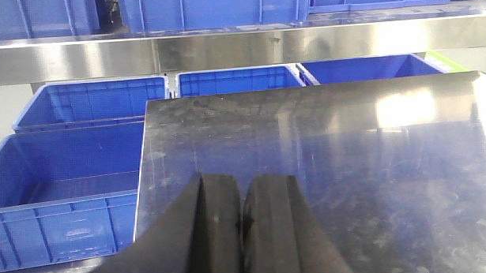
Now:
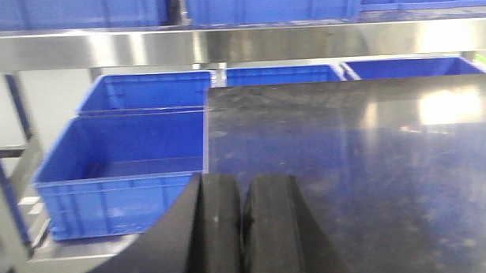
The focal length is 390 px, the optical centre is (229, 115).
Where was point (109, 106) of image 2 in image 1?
[53, 119]
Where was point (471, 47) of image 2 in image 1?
[425, 48]
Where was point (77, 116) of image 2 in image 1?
[13, 133]
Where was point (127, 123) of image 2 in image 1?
[72, 137]
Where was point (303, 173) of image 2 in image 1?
hidden
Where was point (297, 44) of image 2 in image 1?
[244, 51]
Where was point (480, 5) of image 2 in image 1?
[429, 5]
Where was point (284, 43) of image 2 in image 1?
[230, 49]
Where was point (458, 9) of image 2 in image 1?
[407, 10]
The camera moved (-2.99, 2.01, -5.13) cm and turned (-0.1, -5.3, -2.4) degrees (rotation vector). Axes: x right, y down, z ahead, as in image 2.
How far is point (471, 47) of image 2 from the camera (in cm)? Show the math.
Match in image 1: (425, 48)
Lens distortion: small
Without the rotation = (425, 48) rotated by (0.1, 5.3, 2.4) degrees = (475, 53)
Shift in y = 53 − 47 = 6 px, too small to triangulate
Depth ≈ 68.1 cm
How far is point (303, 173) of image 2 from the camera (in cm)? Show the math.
Match in image 1: hidden, so can't triangulate
Depth ≈ 45.4 cm
